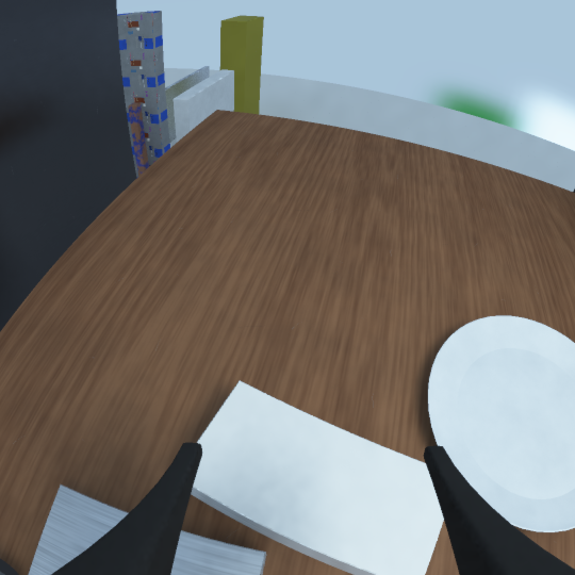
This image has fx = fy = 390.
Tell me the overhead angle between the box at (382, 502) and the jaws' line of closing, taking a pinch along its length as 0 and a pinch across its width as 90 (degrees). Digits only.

25

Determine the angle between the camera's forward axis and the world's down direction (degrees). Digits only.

44

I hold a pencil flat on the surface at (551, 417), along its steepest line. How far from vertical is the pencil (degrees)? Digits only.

90

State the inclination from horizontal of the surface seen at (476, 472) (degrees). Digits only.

20

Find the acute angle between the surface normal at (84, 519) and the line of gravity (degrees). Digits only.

0

